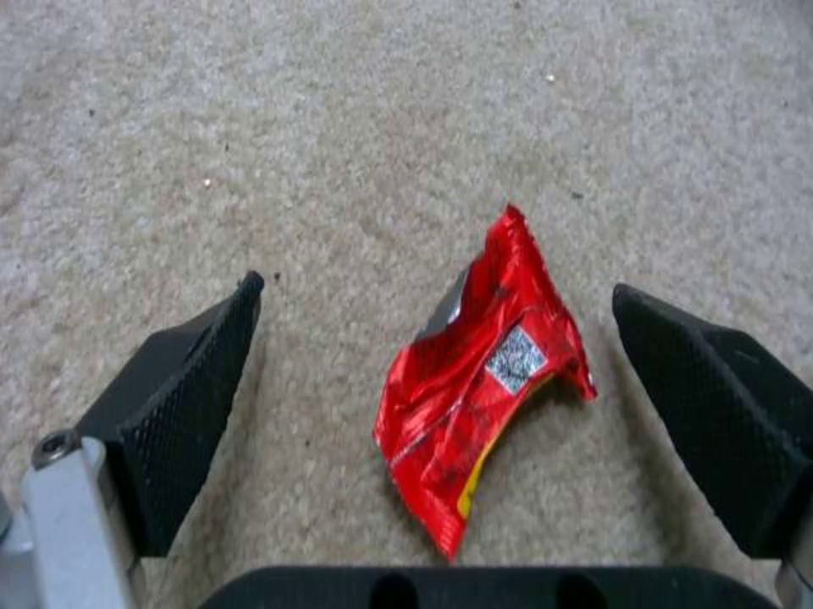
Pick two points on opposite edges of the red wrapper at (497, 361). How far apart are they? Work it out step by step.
Real size ≈ 6.5 cm
Edges: (393, 480), (557, 294)
Apparent size = √((557 - 393)² + (480 - 294)²) = 248 px
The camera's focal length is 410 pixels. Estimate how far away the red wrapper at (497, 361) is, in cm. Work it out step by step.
Depth = focal length · real size / apparent size = 410 · 6.5 / 248 = 10.7 cm
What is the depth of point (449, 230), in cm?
15.3
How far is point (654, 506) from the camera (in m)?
0.112
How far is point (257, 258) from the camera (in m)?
0.146
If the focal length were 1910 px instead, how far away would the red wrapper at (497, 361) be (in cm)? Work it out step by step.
Depth = focal length · real size / apparent size = 1910 · 6.5 / 248 = 50.1 cm
